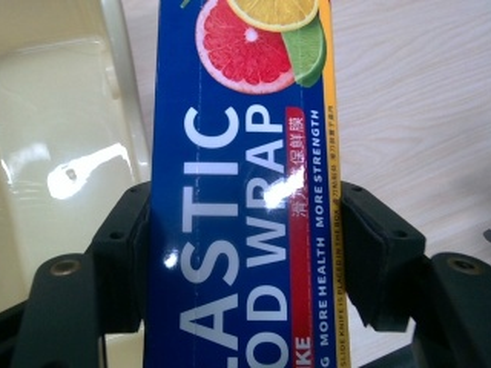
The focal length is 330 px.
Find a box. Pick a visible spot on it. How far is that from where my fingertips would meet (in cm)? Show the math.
Where the fingertips would meet: pixel (238, 206), depth ≈ 11.4 cm
Box: pixel (247, 304), depth ≈ 8.3 cm
Ahead = object depth − fingertip depth = 8.3 − 11.4 = -3.1 cm
Right of the fingertips ≈ 0.0 cm
Down from the fingertips ≈ 2.3 cm
Distance = √(ahead² + right² + down²) = √((-3.1)² + 0.0² + 2.3²) = 3.9 cm
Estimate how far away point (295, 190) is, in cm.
8.9
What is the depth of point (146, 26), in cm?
37.5
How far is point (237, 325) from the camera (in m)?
0.08
